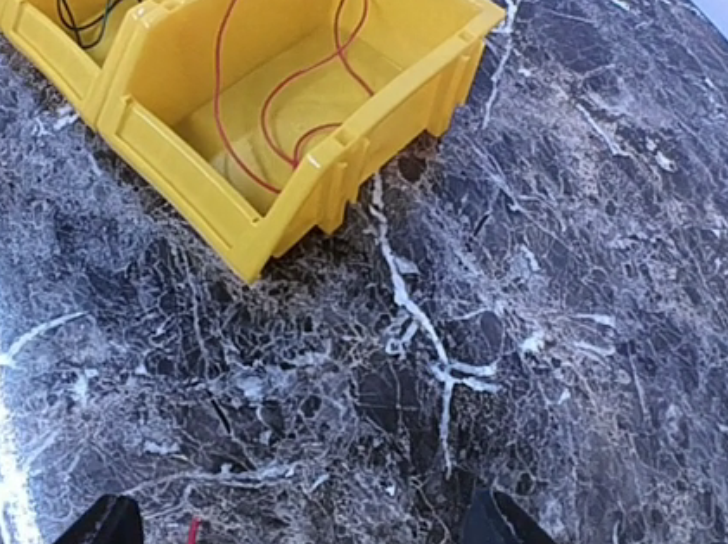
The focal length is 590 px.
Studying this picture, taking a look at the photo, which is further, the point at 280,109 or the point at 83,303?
the point at 280,109

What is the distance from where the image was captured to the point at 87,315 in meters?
0.264

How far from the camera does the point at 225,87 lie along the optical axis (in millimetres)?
322

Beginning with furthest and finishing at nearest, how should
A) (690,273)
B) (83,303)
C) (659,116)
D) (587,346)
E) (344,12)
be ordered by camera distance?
(659,116) > (344,12) > (690,273) > (587,346) > (83,303)

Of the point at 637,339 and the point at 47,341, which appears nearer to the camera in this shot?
the point at 47,341

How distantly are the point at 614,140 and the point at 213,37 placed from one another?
0.823 feet

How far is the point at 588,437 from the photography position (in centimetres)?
27.0

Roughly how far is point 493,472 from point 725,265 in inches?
7.81

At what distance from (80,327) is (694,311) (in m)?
0.328

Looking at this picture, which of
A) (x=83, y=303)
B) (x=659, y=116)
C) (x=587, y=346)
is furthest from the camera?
(x=659, y=116)

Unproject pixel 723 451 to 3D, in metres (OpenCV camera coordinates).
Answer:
(0.195, 0.099, 0.273)

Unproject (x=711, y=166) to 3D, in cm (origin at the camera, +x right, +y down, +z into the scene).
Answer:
(23.8, -6.6, 35.4)

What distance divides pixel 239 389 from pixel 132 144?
0.421 ft

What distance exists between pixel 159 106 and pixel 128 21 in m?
0.052

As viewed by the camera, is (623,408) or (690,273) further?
(690,273)

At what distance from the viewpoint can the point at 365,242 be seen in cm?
29.9

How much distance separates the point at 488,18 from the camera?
272 mm

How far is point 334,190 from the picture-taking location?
253mm

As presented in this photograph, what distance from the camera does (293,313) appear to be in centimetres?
27.9

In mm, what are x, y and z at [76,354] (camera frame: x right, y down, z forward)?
(-134, 41, 255)

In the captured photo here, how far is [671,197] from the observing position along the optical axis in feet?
1.106

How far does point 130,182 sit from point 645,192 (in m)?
0.301

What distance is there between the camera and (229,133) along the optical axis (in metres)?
0.313
